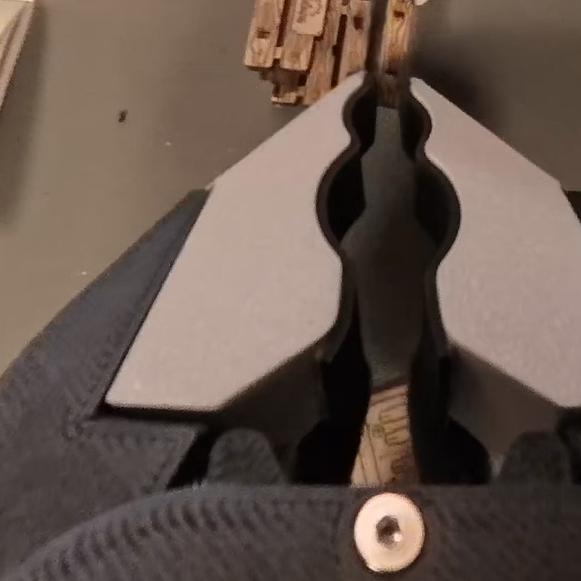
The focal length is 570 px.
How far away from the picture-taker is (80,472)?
70 mm

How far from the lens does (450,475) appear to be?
0.484 feet

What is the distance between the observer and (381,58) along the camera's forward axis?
0.147 m

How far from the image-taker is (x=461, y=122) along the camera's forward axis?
0.106 m

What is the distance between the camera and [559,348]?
0.230 ft

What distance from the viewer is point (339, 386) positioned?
77 millimetres

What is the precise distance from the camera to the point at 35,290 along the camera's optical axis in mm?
168

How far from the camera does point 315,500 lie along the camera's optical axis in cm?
5.9

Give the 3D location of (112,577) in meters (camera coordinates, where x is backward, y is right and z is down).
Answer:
(-0.058, -0.013, 0.022)

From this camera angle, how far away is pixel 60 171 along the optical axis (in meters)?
0.168
